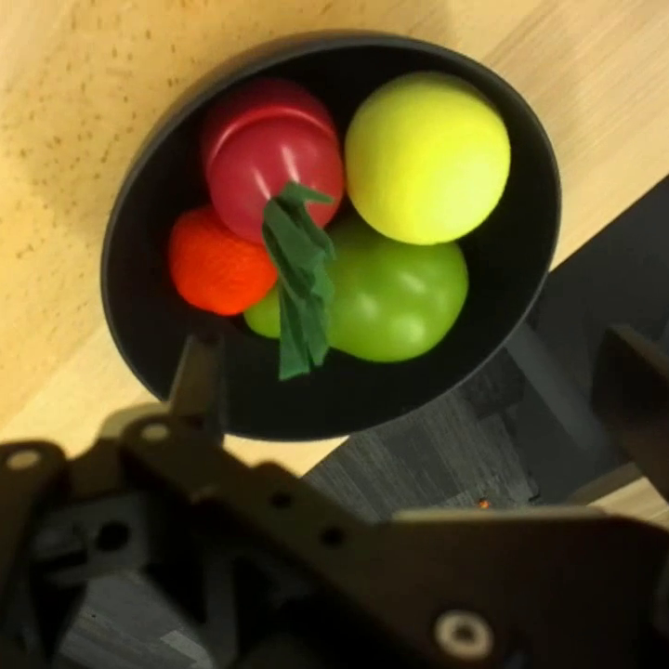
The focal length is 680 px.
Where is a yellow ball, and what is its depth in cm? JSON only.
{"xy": [427, 133], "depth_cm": 21.7}
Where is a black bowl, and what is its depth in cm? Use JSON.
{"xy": [353, 393], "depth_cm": 32.4}
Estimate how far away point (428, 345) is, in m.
0.282
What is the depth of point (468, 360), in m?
0.298
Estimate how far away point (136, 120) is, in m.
0.260
